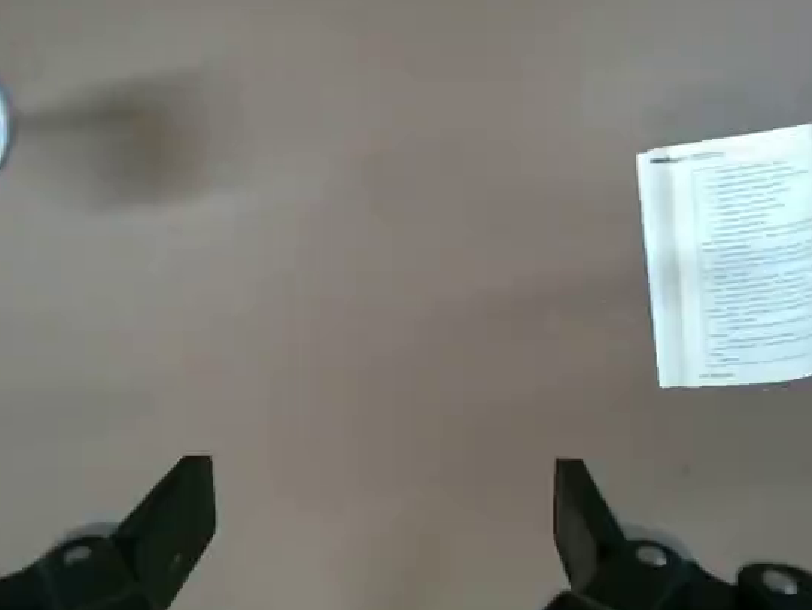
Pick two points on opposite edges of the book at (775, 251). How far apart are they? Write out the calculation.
True span ≈ 23.7 cm
Opposite edges: (763, 131), (788, 379)
Span in the image = √((788 - 763)² + (379 - 131)²) = 249 px
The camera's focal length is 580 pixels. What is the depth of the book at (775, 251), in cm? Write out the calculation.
Depth = focal length · true span / span in the image = 580 · 23.7 / 249 = 55.2 cm
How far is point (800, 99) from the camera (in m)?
0.546
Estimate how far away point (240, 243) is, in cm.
56.4
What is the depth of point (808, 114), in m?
0.549
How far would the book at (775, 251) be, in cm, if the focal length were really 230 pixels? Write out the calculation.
Depth = focal length · true span / span in the image = 230 · 23.7 / 249 = 21.9 cm
